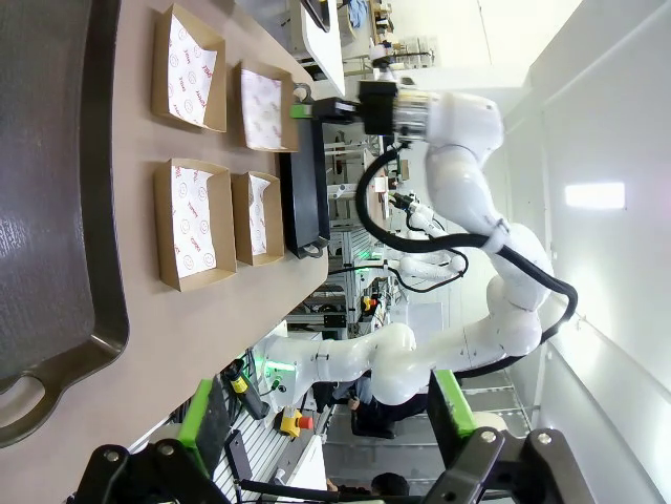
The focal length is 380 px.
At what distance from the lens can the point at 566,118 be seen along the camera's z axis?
9.771 ft

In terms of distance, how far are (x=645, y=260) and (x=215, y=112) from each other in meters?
2.68

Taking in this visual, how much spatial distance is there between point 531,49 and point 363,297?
11.908 ft

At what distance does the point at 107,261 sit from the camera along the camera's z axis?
288 millimetres

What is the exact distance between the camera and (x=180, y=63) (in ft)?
1.35

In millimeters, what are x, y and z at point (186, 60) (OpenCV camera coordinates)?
(-194, -255, 423)

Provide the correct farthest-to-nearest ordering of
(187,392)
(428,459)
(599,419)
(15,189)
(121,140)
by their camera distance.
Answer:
(428,459) → (599,419) → (187,392) → (121,140) → (15,189)

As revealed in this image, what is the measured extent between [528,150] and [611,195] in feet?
6.06

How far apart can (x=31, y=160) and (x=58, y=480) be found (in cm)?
25.7

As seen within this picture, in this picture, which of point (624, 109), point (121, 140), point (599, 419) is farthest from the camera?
point (599, 419)

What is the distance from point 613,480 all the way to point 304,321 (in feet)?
8.80

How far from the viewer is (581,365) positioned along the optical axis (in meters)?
2.78

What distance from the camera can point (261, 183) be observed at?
0.65 m

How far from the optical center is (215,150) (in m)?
0.51

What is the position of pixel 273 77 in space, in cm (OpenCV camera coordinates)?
(-12.2, -35.3, 68.5)

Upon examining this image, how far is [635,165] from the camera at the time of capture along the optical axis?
1.98 metres

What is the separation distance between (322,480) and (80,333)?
1.25 meters

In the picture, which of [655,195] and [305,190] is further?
[655,195]

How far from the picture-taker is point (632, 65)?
1.78 metres

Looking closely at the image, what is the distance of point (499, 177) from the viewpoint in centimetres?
454.7

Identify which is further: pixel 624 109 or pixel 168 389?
pixel 624 109

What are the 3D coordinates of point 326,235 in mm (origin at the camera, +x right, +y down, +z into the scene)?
(-23, -57, 1023)

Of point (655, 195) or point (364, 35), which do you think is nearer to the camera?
point (655, 195)
